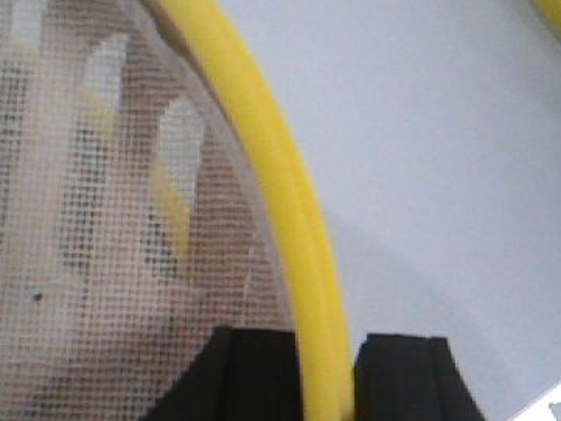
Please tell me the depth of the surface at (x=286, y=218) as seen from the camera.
10.1 cm
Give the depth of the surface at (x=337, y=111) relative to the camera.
24.9 cm
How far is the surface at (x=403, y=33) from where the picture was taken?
25.7 cm
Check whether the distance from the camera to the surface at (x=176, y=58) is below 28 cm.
yes
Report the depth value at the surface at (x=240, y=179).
14.2 cm
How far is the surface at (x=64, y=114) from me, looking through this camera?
15.1 cm
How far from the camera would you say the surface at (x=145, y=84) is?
15.0 cm
